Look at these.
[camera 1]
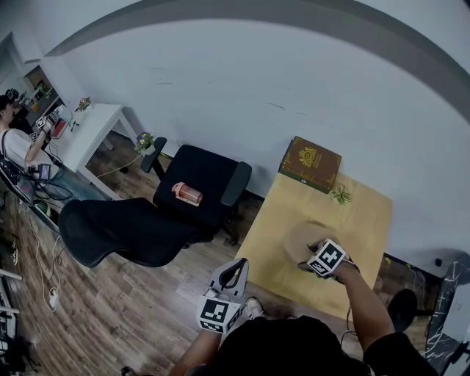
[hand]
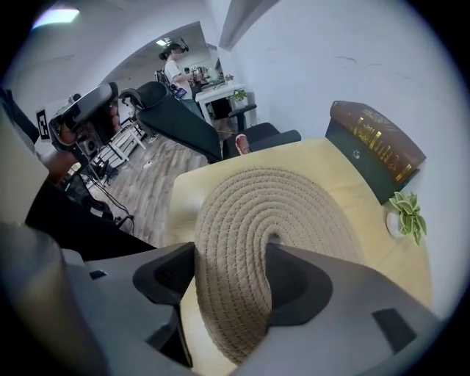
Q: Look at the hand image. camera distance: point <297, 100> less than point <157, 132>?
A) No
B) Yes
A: A)
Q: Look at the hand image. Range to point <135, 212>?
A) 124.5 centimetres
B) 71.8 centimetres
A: A)
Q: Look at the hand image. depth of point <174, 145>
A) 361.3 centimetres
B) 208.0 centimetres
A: B)
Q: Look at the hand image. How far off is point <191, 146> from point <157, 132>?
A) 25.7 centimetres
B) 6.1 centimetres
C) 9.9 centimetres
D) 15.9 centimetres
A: D)
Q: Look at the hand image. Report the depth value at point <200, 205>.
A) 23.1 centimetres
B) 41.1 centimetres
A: A)
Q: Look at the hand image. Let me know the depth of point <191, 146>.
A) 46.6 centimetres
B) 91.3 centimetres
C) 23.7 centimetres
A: A)
